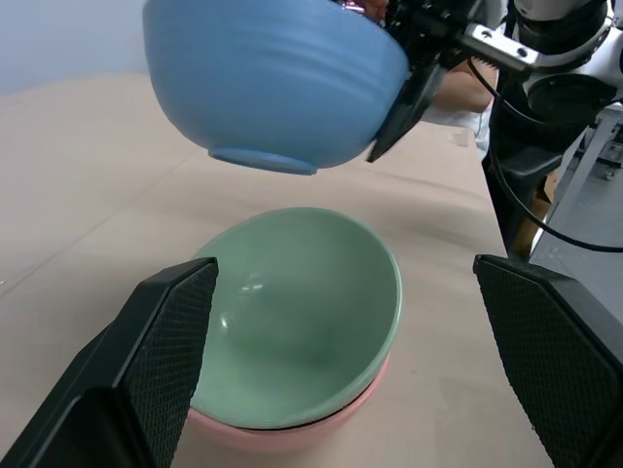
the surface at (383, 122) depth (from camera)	8 inches
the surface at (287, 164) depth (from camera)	7 inches
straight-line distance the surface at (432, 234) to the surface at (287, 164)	10 inches
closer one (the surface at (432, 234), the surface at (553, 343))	the surface at (553, 343)
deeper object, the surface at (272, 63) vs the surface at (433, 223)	the surface at (433, 223)
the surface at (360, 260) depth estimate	9 inches
